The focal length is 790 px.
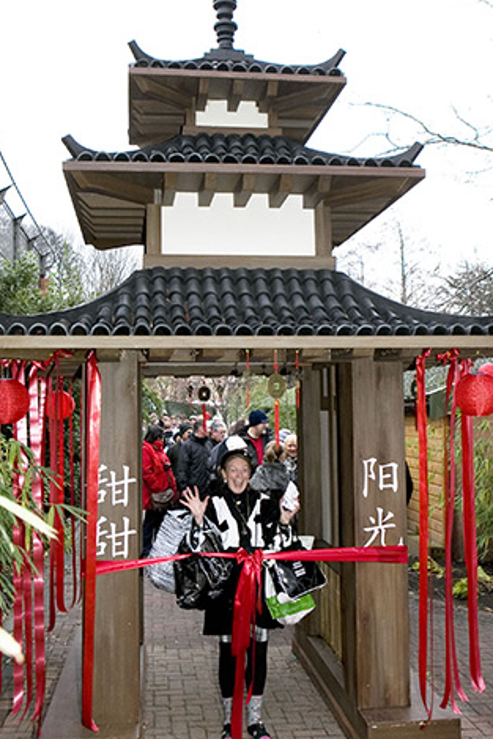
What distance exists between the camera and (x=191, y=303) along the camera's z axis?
451 centimetres

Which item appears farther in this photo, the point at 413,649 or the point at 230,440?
the point at 413,649

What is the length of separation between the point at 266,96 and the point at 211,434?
18.5 ft

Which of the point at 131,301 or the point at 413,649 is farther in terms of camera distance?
the point at 413,649

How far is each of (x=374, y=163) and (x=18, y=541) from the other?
303cm

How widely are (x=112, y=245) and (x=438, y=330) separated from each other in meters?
3.17

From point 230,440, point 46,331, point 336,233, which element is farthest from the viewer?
point 336,233

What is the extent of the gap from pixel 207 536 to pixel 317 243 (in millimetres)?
2024

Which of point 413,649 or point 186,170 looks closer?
point 186,170

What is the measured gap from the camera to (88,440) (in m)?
4.30

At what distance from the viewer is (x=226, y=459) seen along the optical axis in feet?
15.7

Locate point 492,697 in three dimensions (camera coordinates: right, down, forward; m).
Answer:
(1.68, 2.23, 5.49)

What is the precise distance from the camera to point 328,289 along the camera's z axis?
4.88 metres

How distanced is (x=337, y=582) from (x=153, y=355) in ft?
6.88

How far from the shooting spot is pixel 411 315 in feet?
15.3

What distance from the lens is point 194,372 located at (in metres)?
6.07

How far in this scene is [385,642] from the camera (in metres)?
4.60

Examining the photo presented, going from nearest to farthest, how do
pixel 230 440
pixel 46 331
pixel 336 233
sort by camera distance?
1. pixel 46 331
2. pixel 230 440
3. pixel 336 233

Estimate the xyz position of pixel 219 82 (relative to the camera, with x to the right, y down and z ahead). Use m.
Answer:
(-0.18, -1.90, 5.12)

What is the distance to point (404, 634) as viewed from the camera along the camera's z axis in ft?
15.2

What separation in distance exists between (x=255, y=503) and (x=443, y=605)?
4051 mm

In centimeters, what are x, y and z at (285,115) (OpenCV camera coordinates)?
(28, -183, 561)

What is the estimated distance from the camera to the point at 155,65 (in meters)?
5.00
